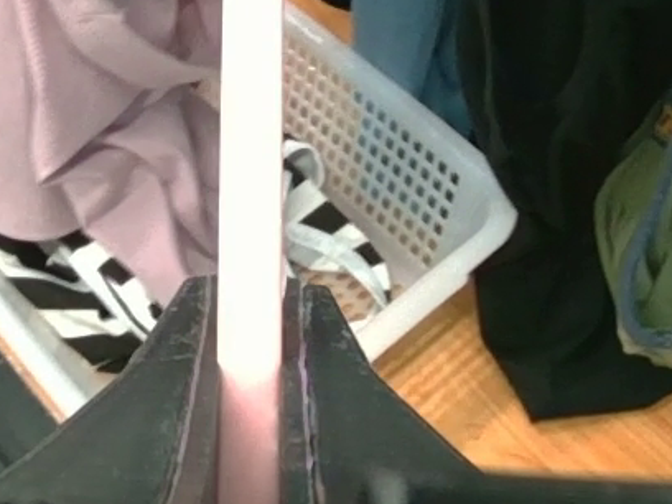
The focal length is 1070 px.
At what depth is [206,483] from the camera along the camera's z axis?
0.081 metres

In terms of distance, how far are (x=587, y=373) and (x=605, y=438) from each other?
0.038m

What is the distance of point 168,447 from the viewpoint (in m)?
0.086

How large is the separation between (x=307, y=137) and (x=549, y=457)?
0.824 ft

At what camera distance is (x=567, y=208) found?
1.892 ft

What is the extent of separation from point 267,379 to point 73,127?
0.406 m

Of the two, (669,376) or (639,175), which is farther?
(669,376)

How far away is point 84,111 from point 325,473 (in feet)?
1.408

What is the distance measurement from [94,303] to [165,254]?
0.211ft

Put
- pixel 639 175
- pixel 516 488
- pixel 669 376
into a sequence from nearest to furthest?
pixel 516 488 → pixel 639 175 → pixel 669 376

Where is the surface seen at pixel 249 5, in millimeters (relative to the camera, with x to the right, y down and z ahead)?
(-10, -29, 123)

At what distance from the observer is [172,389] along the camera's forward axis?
10.0cm

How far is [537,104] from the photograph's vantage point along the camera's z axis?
503 mm

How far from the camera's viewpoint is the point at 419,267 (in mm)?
673

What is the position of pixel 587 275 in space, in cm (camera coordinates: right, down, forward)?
(14.3, 1.3, 62.8)

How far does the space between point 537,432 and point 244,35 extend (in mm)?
534

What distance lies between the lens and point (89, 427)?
91 millimetres

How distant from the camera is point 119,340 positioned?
616mm

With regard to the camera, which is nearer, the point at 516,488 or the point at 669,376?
the point at 516,488

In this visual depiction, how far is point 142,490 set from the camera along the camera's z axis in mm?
77

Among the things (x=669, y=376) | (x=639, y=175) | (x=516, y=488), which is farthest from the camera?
(x=669, y=376)

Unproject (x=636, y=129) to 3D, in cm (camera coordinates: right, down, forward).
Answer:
(15.7, -6.6, 57.2)
